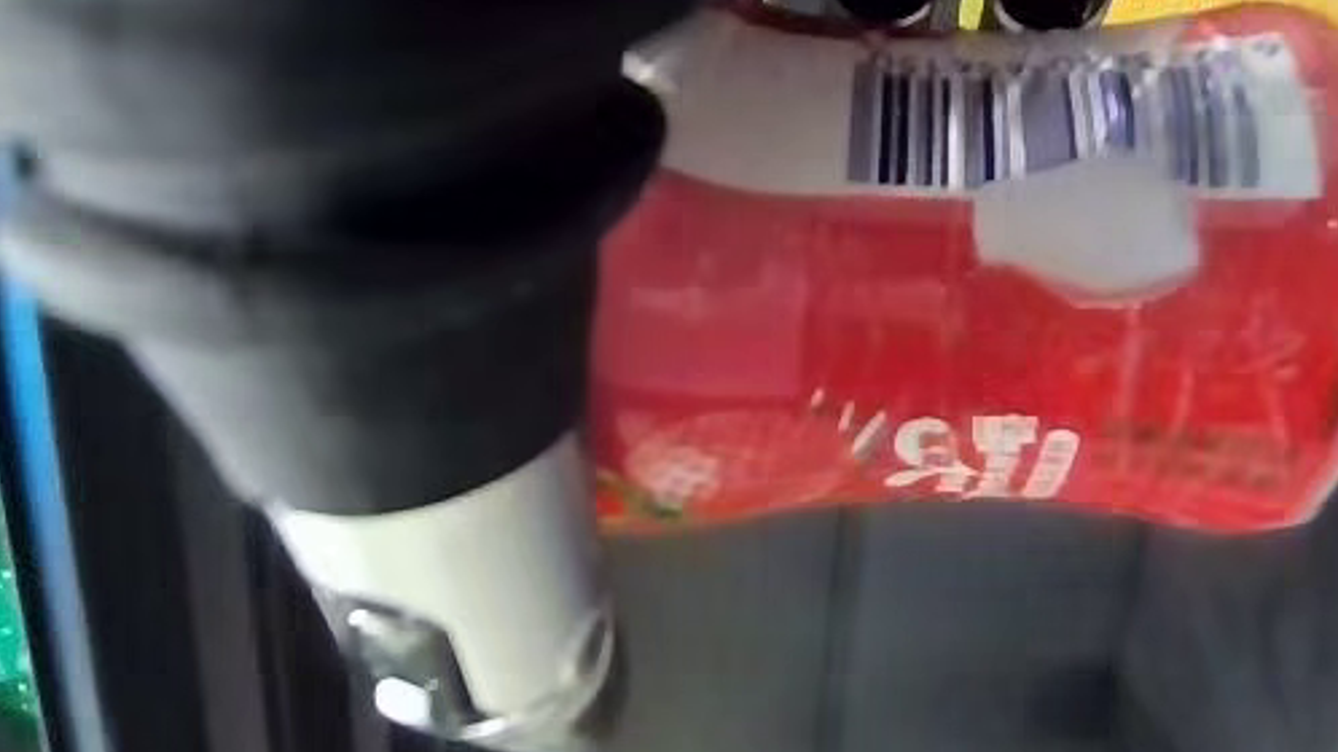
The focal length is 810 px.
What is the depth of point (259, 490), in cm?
6.5
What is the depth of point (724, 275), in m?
0.079
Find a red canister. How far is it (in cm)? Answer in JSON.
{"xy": [1035, 318], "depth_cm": 8.0}
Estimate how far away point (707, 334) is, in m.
0.079
